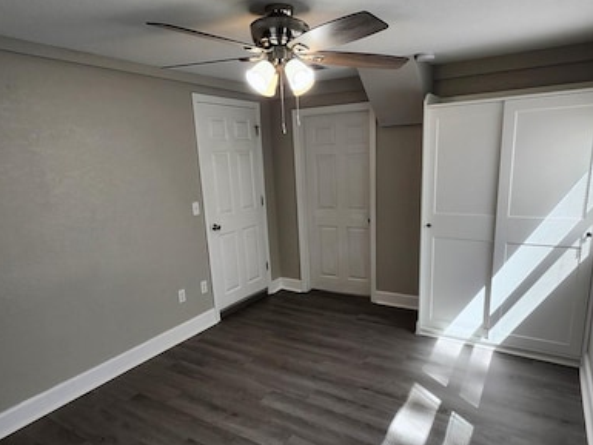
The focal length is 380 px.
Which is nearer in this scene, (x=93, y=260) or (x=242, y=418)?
(x=242, y=418)

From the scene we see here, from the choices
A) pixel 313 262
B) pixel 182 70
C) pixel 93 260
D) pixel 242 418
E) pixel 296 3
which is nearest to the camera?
pixel 296 3

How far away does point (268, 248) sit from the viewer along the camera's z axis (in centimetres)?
440

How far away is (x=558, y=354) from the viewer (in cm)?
267

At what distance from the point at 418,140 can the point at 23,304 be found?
130 inches

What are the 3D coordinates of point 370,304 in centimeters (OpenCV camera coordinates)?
(79, 89, 398)

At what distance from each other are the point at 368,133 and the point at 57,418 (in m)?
3.41

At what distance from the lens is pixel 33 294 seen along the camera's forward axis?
2.44 meters

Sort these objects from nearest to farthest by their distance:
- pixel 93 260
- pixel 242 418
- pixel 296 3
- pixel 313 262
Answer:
pixel 296 3 → pixel 242 418 → pixel 93 260 → pixel 313 262

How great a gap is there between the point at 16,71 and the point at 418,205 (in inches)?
125

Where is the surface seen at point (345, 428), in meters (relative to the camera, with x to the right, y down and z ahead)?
(0.29, 1.21, 2.13)

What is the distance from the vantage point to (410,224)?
375 cm

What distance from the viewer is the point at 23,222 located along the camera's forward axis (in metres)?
2.40

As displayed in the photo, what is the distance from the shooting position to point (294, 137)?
13.9ft

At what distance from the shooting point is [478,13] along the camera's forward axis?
2.07 m

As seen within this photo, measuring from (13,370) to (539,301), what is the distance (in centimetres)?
355

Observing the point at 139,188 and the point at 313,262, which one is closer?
the point at 139,188

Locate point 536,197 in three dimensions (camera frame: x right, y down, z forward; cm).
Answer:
(168, -16, 264)

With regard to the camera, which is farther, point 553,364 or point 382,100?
point 382,100

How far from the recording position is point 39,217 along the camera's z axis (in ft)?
8.11

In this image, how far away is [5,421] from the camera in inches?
90.0

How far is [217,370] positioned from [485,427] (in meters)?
1.85

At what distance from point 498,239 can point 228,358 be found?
2.27 m
